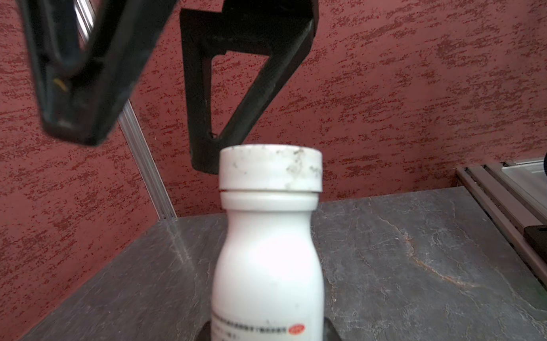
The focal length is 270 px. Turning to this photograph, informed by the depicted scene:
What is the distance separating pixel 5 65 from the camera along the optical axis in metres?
0.48

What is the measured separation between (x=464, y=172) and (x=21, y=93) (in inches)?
33.39

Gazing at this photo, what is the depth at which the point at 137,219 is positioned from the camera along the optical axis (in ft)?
2.28

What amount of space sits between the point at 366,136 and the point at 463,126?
0.17 meters

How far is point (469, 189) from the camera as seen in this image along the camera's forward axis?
478 millimetres

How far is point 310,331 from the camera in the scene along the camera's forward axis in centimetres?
6.9

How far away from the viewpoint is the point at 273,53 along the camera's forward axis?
0.407ft

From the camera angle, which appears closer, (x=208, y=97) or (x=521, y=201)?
(x=208, y=97)

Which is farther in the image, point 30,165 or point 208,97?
point 30,165

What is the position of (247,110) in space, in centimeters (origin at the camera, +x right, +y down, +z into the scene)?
(-1.2, -2.5, 12.3)

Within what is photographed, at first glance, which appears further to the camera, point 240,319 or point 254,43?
point 254,43

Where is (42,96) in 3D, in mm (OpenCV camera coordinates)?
(-50, -15, 57)

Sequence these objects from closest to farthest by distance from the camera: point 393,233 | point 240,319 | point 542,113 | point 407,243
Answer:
point 240,319, point 407,243, point 393,233, point 542,113

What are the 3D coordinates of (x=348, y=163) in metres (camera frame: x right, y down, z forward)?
(0.164, -0.013, 0.596)

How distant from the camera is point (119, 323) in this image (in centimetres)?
38.7

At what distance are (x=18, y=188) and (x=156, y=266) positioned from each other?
27.4 cm

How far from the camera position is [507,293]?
0.28 meters

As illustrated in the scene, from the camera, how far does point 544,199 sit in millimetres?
392

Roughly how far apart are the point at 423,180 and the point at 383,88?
0.20 metres

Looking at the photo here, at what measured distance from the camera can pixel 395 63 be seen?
0.51 m

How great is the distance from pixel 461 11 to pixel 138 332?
683 mm

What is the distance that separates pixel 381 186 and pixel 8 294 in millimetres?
720

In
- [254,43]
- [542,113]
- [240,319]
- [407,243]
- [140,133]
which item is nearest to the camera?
[240,319]
